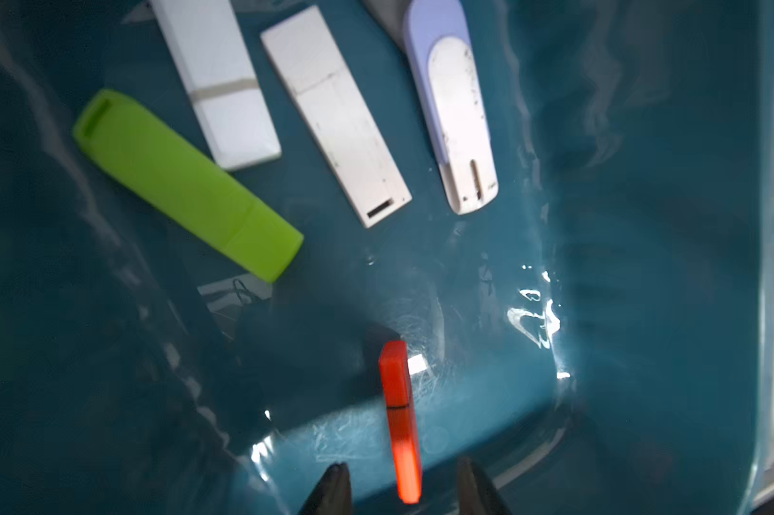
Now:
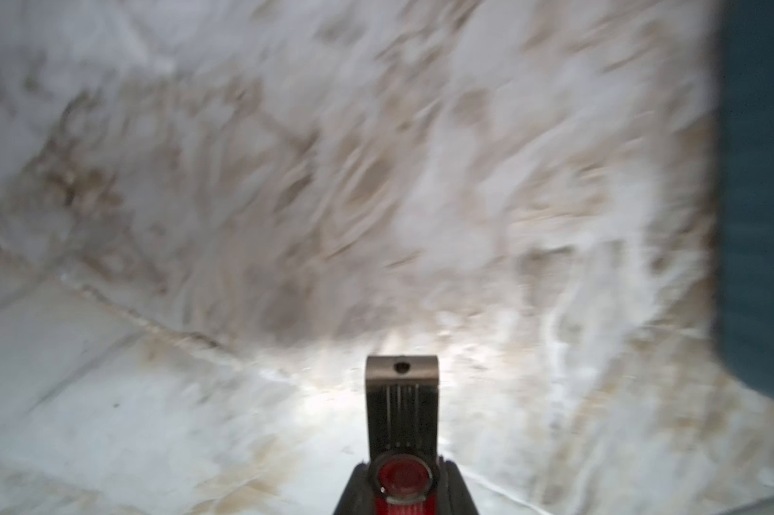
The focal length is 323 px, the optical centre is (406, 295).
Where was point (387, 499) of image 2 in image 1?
moved
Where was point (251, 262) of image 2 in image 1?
out of view
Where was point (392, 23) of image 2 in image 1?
out of view
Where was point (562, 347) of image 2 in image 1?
out of view
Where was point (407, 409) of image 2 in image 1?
moved
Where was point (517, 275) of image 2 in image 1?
out of view
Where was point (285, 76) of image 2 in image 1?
out of view
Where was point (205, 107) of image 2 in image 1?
out of view
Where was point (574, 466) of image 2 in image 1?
out of view
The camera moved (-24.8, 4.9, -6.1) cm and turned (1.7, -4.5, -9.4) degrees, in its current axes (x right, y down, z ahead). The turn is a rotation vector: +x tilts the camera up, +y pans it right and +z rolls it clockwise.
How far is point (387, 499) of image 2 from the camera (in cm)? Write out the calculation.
Match in image 1: it moved, so can't triangulate
Depth ≈ 8.3 cm
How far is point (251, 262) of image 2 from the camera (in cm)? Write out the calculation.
Match in image 1: out of view, so can't triangulate
Depth ≈ 13.4 cm
